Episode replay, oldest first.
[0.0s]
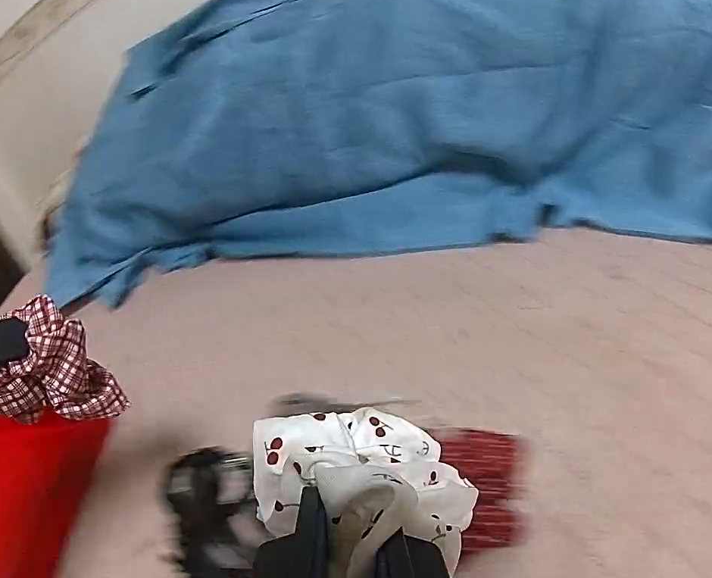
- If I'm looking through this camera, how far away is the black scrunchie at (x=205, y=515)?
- approximately 276 mm
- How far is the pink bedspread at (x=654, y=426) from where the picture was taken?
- approximately 243 mm
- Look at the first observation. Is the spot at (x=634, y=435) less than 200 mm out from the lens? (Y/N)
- N
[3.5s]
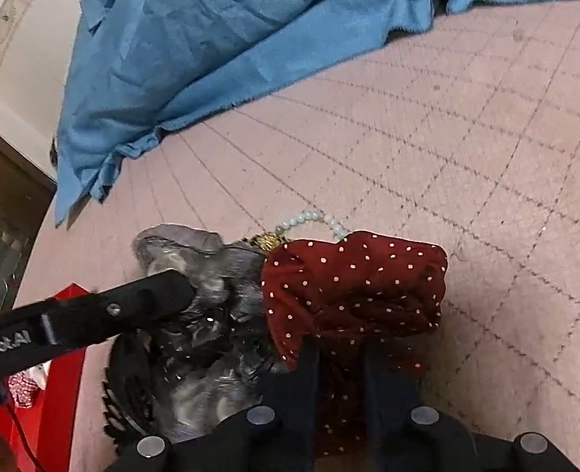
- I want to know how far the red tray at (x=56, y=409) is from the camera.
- approximately 258 mm
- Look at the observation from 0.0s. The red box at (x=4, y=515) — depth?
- approximately 311 mm
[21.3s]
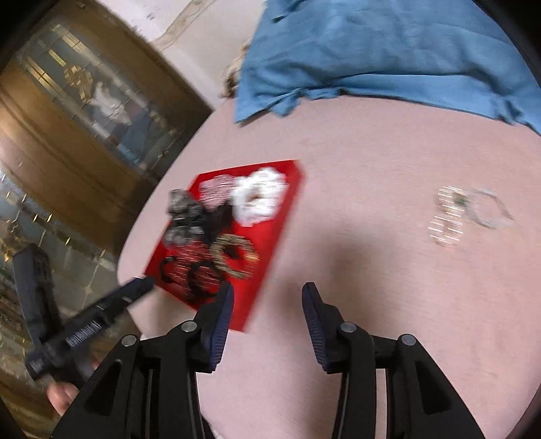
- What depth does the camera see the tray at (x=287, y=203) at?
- approximately 269 mm
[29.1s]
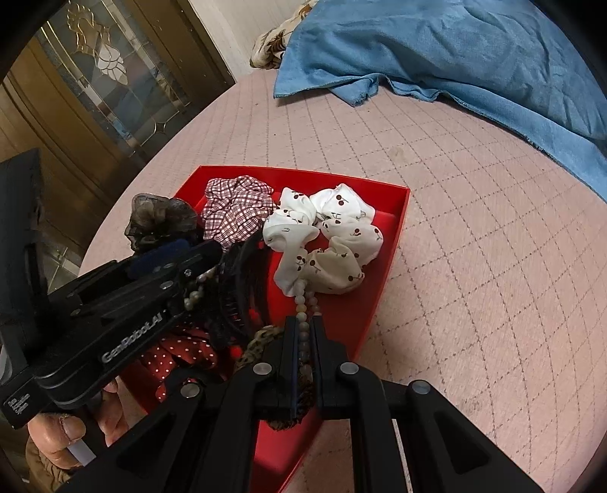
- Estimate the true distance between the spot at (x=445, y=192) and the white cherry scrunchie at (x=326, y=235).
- approximately 128 mm
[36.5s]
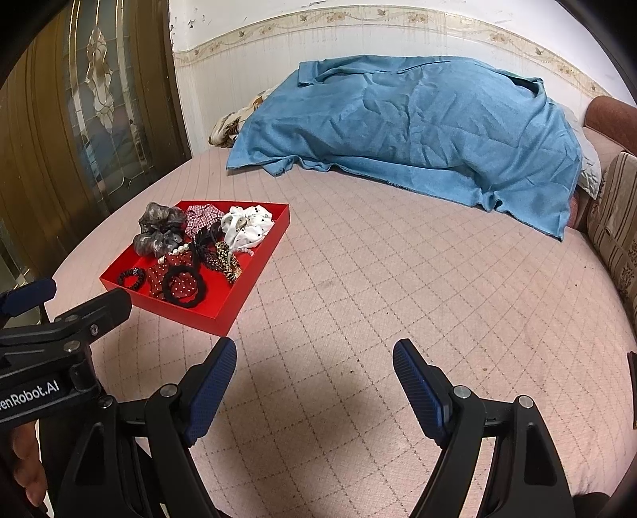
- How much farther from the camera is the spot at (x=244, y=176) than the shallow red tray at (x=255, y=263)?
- approximately 281 mm
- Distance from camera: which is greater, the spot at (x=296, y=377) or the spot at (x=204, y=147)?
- the spot at (x=204, y=147)
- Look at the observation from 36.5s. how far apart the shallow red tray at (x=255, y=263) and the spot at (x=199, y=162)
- approximately 624 mm
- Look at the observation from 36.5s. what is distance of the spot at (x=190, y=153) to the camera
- approximately 1069 mm
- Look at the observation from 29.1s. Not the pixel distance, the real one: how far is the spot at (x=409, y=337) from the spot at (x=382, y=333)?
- approximately 19 mm
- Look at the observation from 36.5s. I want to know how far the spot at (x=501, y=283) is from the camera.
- approximately 287 mm
